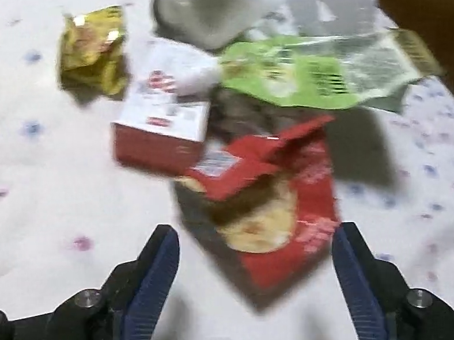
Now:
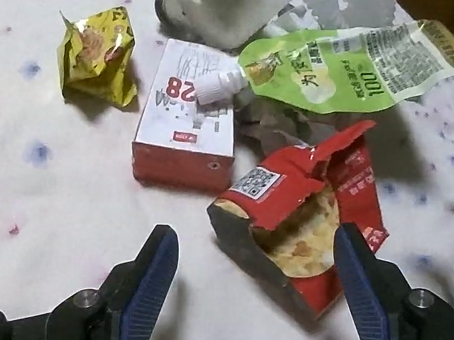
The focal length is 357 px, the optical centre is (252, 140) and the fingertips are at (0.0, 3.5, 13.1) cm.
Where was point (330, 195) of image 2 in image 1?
[288, 182]
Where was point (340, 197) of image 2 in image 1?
[297, 186]
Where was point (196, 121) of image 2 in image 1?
[171, 110]
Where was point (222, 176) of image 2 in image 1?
[190, 160]
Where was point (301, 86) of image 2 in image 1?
[267, 81]
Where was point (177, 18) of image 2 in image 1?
[170, 21]
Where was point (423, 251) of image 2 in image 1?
[385, 250]
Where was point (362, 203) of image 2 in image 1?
[319, 193]
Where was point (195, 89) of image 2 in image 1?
[175, 82]
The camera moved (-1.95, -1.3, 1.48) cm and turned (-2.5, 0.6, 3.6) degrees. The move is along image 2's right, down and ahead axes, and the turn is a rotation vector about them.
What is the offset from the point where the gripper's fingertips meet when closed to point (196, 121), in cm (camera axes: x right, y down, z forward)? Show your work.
Same point in image 1: (171, 110)
Lens distortion: small
Without the rotation = (171, 110) rotated by (2.5, -0.6, -3.6) degrees = (164, 99)
Parallax in x = 164 - 196 = -32 px
Pixels from centre = 164 - 252 = -88 px
Depth = (focal length · move right - pixels from centre · move ahead) / parallax = (357 · (-1.95) - (-88) · 1.48) / (-32) = (-696.15 - (-130.24)) / (-32) = -565.91 / (-32) = 17.7 cm
Right of the camera = (x - centre x) · depth / focal length = (196 - 252) · 17.7 / 357 = -2.8 cm
Down from the camera = (y - centre y) · depth / focal length = (121 - 140) · 17.7 / 357 = -0.9 cm
From the fingertips = (right, down, depth) - fingertips = (-2.8, -0.9, 17.7) - (0.0, 3.5, 13.1) = (-2.8, -4.4, 4.6) cm
Would closing now pinch that exact spot? no
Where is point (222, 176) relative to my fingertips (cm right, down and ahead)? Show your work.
Same point in image 1: (190, 160)
Lens distortion: small
Without the rotation = (190, 160) rotated by (2.5, -0.6, -3.6) degrees = (187, 148)
Parallax in x = 187 - 222 = -35 px
Pixels from centre = 187 - 252 = -65 px
Depth = (focal length · move right - pixels from centre · move ahead) / parallax = (357 · (-1.95) - (-65) · 1.48) / (-35) = (-696.15 - (-96.2)) / (-35) = -599.95 / (-35) = 17.1 cm
Right of the camera = (x - centre x) · depth / focal length = (222 - 252) · 17.1 / 357 = -1.4 cm
Down from the camera = (y - centre y) · depth / focal length = (176 - 140) · 17.1 / 357 = 1.7 cm
From the fingertips = (right, down, depth) - fingertips = (-1.4, 1.7, 17.1) - (0.0, 3.5, 13.1) = (-1.4, -1.8, 4.0) cm
Would closing now pinch that exact spot? no
